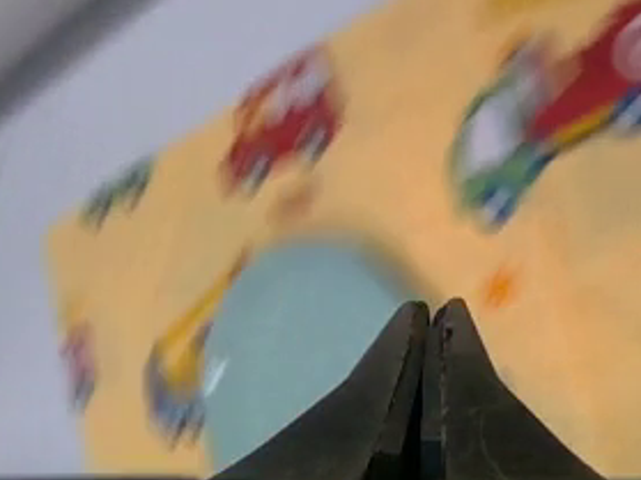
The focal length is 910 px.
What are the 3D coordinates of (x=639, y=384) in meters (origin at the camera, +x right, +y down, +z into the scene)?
(0.125, 0.057, 0.344)

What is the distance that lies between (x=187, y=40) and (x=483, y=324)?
0.882ft

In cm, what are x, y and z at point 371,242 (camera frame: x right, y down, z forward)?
(2.6, 0.1, 44.9)

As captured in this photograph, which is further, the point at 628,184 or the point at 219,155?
the point at 219,155

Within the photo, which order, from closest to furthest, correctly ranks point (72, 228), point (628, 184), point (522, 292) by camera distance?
1. point (628, 184)
2. point (522, 292)
3. point (72, 228)

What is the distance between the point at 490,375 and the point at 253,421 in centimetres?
42.0

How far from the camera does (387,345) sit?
12.2 centimetres

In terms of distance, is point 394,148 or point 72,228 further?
point 72,228

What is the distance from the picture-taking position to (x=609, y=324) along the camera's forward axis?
1.157 feet

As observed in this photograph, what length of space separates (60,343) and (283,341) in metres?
0.261

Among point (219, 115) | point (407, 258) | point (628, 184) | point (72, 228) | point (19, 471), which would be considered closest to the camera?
point (628, 184)

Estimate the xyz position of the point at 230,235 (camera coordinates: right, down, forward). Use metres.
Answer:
(-0.049, -0.003, 0.535)

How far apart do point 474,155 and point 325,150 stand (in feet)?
0.322

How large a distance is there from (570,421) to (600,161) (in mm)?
109

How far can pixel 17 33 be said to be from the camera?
65.6 cm

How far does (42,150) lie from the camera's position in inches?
27.49

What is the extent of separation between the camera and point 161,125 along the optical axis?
1.910 ft

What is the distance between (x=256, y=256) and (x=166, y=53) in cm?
14.8

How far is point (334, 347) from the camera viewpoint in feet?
1.528

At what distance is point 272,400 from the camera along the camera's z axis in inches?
19.81

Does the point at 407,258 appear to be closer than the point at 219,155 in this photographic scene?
Yes

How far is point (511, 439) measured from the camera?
87mm

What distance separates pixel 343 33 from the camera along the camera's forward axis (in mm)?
457
